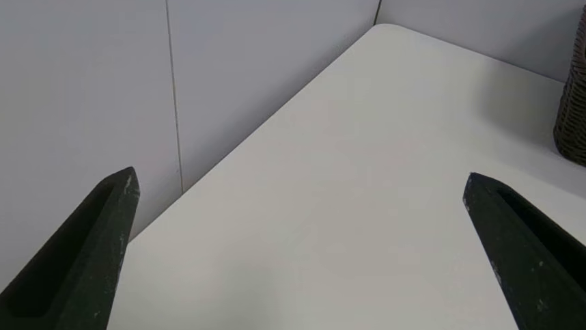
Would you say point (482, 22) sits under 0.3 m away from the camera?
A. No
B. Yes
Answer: A
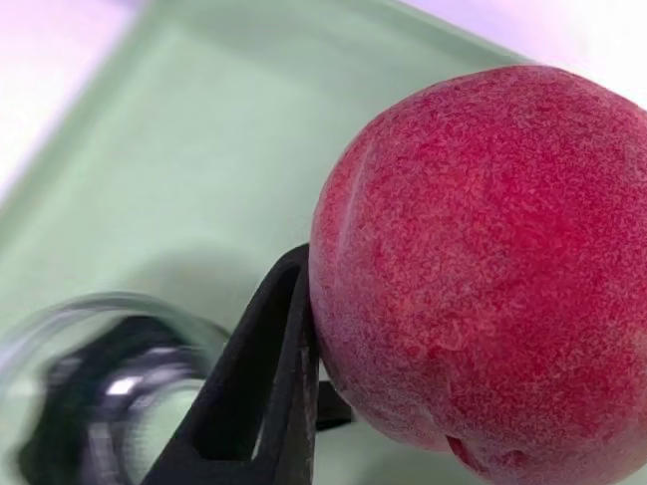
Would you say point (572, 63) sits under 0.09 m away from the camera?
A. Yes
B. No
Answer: B
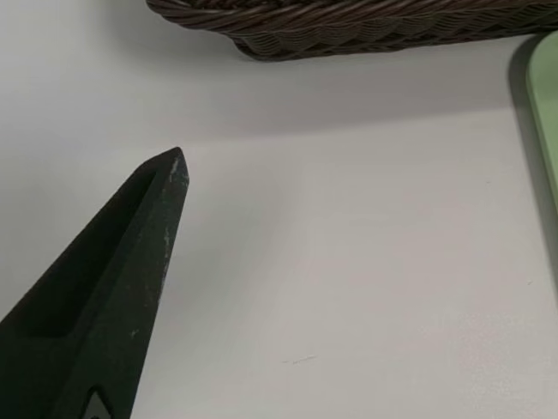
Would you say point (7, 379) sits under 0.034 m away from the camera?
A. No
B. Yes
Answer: A
